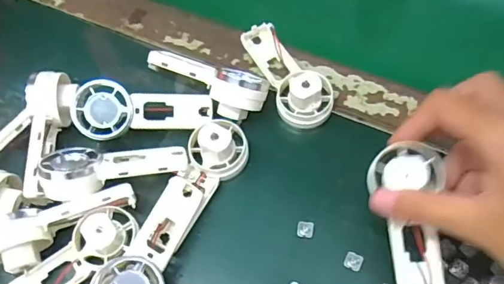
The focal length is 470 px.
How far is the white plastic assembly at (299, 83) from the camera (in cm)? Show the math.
Opposite edges: (263, 22), (318, 126)
True size ≈ 8.5 cm
Apparent size = sqrt((318 - 263)^2 + (126 - 22)^2) = 118 px
Distance from the camera = focal length * true size / apparent size = 470 * 8.5 / 118 = 33.9 cm
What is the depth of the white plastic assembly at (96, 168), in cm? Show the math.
Opposite edges: (40, 186), (184, 148)
True size ≈ 9.6 cm
Apparent size = sqrt((184 - 40)^2 + (186 - 148)^2) = 149 px
Distance from the camera = focal length * true size / apparent size = 470 * 9.6 / 149 = 30.3 cm
